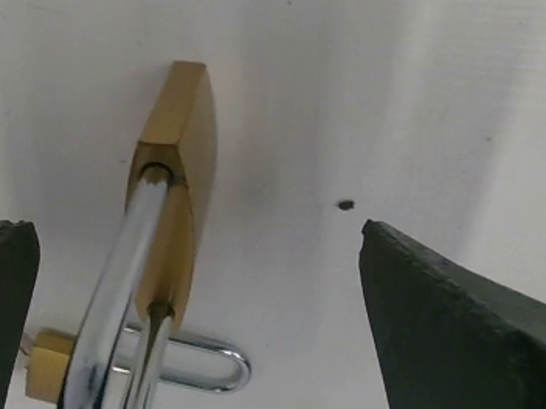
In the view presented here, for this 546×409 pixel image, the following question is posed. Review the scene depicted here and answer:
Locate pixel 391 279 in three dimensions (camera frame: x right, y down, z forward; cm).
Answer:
(2.4, 1.5, 13.0)

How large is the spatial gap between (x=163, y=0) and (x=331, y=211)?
0.259ft

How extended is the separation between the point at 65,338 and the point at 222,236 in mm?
78

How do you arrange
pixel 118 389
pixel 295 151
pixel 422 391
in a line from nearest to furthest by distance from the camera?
pixel 422 391
pixel 295 151
pixel 118 389

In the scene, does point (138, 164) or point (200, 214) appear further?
point (200, 214)

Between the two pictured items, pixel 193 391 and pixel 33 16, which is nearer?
pixel 33 16

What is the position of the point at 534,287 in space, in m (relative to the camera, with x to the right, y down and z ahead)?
(0.079, 0.025, 0.200)

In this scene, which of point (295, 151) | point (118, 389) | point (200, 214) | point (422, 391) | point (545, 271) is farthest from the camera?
point (118, 389)

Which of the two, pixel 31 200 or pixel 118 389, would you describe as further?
pixel 118 389

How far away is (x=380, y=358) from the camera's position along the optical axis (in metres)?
0.139

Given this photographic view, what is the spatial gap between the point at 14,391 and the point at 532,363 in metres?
0.225

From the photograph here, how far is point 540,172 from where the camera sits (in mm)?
176

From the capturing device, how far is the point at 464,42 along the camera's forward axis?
0.155 meters

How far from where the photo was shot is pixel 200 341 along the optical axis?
22.2 centimetres

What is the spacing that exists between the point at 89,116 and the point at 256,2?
59 mm

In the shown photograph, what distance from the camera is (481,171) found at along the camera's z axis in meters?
0.177

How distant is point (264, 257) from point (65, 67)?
0.085 meters

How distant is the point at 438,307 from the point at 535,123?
83mm

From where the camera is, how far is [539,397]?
0.077m

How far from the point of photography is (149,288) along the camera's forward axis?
146 millimetres

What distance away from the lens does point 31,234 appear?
14.6cm

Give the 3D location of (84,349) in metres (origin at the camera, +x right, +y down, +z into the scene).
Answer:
(-0.029, 0.022, 0.091)

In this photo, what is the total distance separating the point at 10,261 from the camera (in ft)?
0.412
